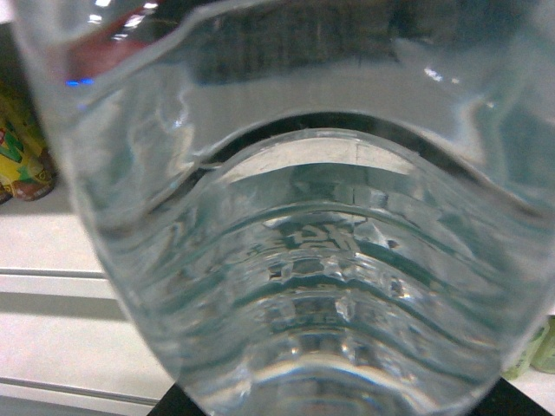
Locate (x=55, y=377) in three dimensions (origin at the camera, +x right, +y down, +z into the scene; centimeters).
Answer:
(-39.5, 28.3, 59.5)

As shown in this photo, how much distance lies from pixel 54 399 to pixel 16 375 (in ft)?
0.31

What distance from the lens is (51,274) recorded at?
0.43m

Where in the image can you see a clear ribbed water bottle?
(303, 261)

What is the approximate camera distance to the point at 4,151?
1.684ft

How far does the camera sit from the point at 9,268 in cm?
44.9

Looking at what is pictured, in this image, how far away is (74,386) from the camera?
57.8 centimetres

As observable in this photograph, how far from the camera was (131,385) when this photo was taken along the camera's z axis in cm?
55.8

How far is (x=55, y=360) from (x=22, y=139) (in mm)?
391

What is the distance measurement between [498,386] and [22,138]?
26.62 inches

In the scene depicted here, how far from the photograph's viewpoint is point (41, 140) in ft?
1.94

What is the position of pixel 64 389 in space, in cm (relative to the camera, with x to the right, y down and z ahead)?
(-36.8, 29.5, 57.8)

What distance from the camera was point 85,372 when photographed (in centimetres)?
59.0

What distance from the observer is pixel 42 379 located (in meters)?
0.60
